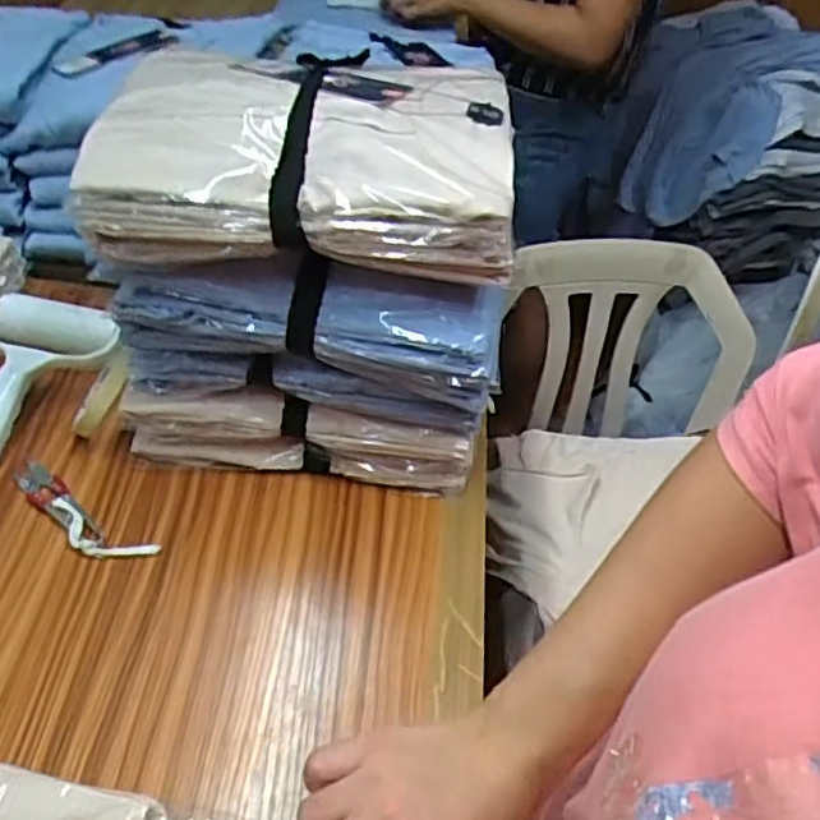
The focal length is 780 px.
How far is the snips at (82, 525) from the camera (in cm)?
55.4
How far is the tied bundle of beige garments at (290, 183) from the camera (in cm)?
50.4
